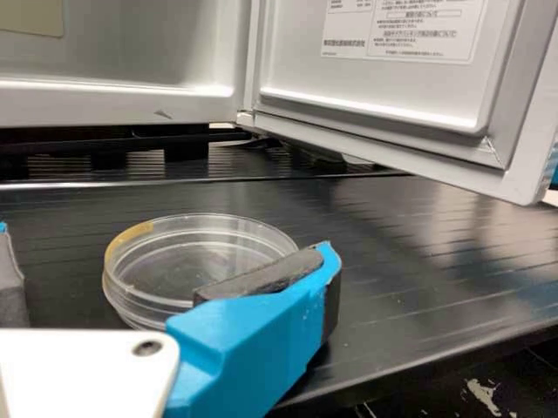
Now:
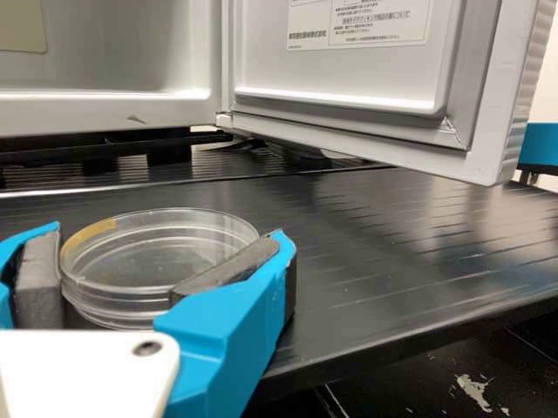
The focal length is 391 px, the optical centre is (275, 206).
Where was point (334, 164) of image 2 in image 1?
[349, 168]
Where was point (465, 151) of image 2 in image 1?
[503, 170]
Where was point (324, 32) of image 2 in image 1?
[363, 42]
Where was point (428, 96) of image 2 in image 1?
[470, 114]
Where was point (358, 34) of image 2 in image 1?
[400, 48]
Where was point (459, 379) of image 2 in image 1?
[469, 383]
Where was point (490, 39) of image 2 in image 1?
[537, 67]
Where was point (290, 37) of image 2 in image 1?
[325, 43]
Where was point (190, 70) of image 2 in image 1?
[212, 67]
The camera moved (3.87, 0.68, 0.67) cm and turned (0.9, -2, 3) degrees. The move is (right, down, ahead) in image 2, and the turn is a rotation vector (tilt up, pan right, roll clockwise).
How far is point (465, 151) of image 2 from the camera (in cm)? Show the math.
Same point in image 1: (503, 170)
Lens distortion: small
Without the rotation = (503, 170) rotated by (-0.9, 2, -3) degrees = (519, 163)
Parallax in x = 519 - 465 = 54 px
Pixels from centre = 519 - 275 = 244 px
Depth = (focal length · move right - pixels from centre · move ahead) / parallax = (391 · 3.87 - 244 · 0.67) / 54 = (1513.17 - 163.48) / 54 = 1349.69 / 54 = 25.0 cm
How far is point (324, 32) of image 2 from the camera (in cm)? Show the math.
Same point in image 1: (363, 42)
Lens distortion: small
Without the rotation = (363, 42) rotated by (-0.9, 2, -3) degrees = (368, 43)
Parallax in x = 368 - 324 = 44 px
Pixels from centre = 368 - 275 = 93 px
Depth = (focal length · move right - pixels from centre · move ahead) / parallax = (391 · 3.87 - 93 · 0.67) / 44 = (1513.17 - 62.31) / 44 = 1450.86 / 44 = 33.0 cm
